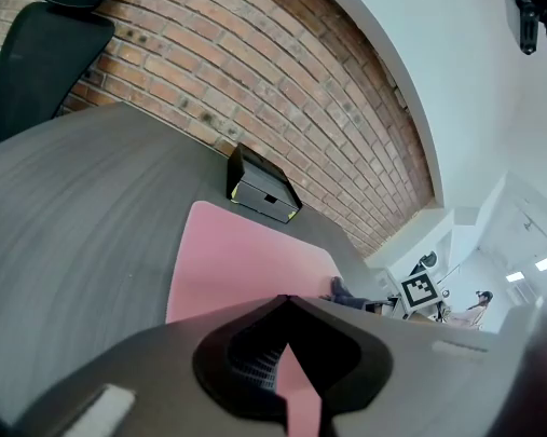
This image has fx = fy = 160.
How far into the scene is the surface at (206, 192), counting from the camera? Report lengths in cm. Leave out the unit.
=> 35.1
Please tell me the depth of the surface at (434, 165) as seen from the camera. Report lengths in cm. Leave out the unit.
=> 65.8
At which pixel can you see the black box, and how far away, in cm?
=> (263, 191), 39.8 cm
